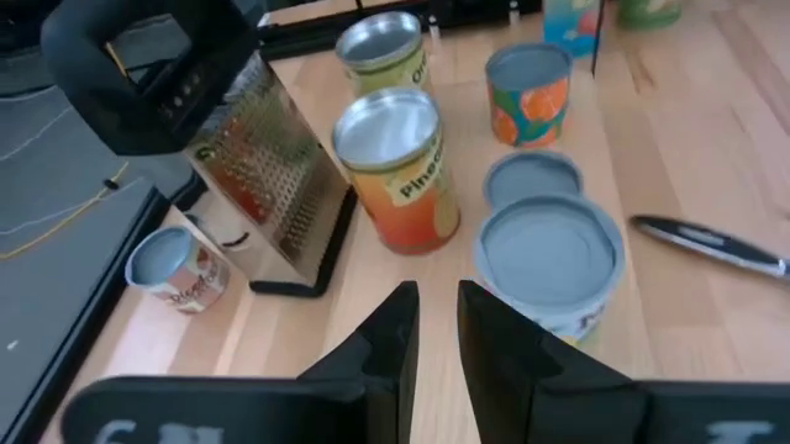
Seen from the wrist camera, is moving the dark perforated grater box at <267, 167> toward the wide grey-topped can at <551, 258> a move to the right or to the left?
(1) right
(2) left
1
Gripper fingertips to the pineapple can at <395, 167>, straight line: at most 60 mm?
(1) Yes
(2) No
2
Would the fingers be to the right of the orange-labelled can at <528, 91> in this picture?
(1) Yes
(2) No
2
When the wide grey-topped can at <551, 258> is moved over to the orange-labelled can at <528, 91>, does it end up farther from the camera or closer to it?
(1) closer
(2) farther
2
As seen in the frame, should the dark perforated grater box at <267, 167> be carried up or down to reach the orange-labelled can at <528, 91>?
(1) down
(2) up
2
